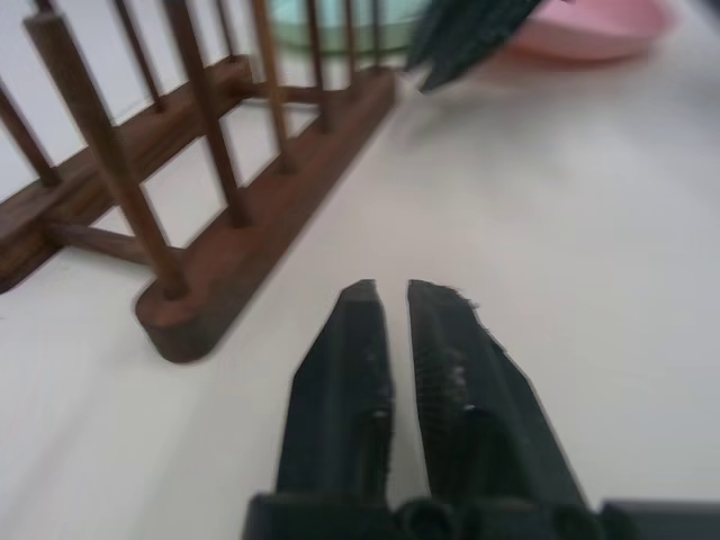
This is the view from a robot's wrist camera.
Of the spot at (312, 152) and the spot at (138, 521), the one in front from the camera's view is the spot at (138, 521).
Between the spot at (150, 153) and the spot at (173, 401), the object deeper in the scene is the spot at (150, 153).
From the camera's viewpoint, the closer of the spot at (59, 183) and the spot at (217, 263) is the spot at (217, 263).
